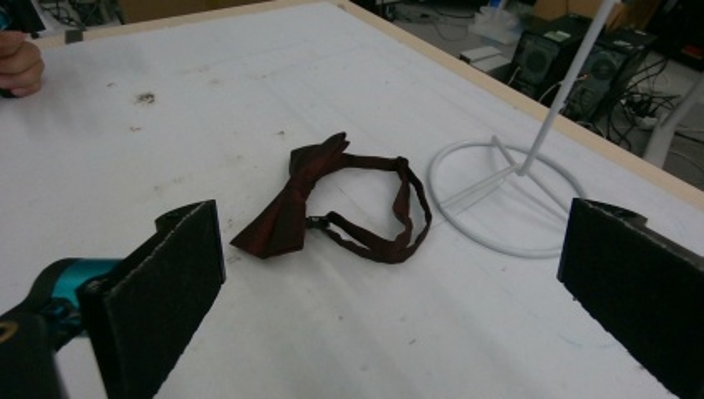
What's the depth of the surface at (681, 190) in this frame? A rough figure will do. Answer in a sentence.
The surface at (681, 190) sits 35 centimeters from the camera.

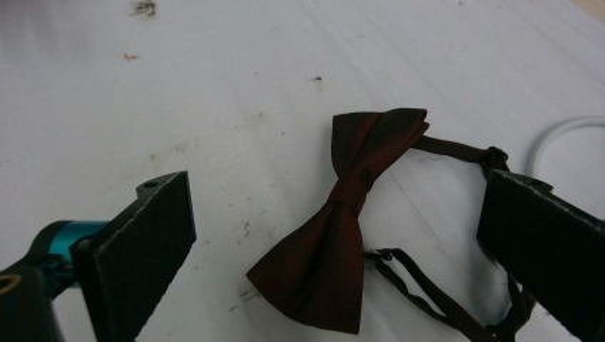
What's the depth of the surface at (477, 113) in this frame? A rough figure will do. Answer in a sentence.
The surface at (477, 113) sits 21 centimeters from the camera.

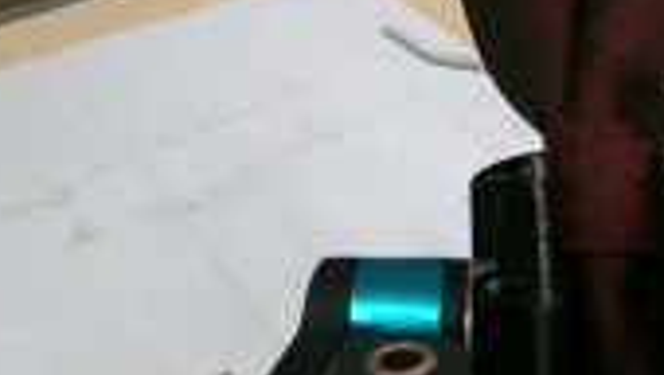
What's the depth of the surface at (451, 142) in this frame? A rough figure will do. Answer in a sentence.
The surface at (451, 142) sits 49 centimeters from the camera.

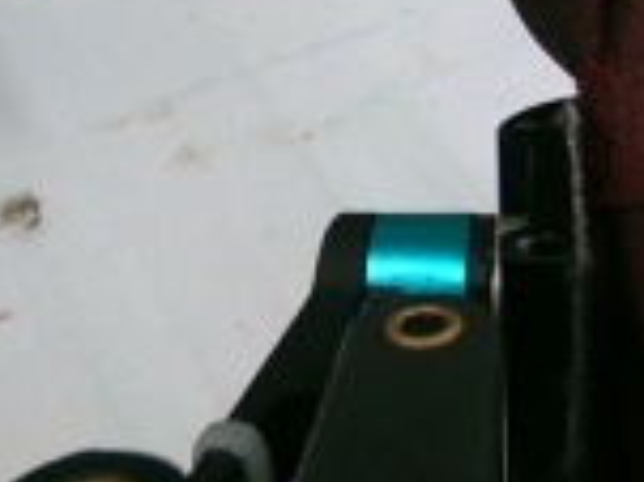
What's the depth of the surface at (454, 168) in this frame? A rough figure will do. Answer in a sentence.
The surface at (454, 168) sits 44 centimeters from the camera.

